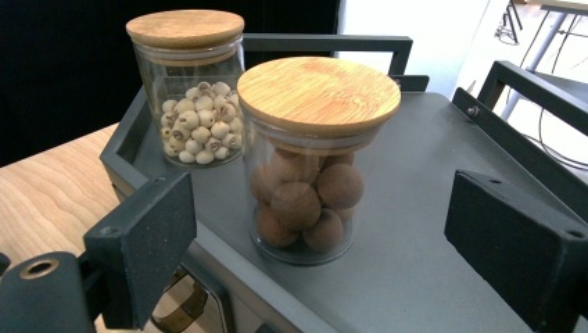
(1) Report the depth value at the spot at <382, 39>.
Solution: ~25.1 cm.
(2) please estimate depth for the spot at <569, 194>
Solution: ~17.2 cm.
(3) In this image, which is closer: the spot at <341, 255> or the spot at <419, 56>?
Solution: The spot at <341, 255>.
(4) Estimate how far from the lens the spot at <537, 139> is.
Solution: ~160.7 cm.
(5) am i right that the spot at <444, 75> is further from camera than the spot at <413, 285>
(yes/no)
Solution: Yes.
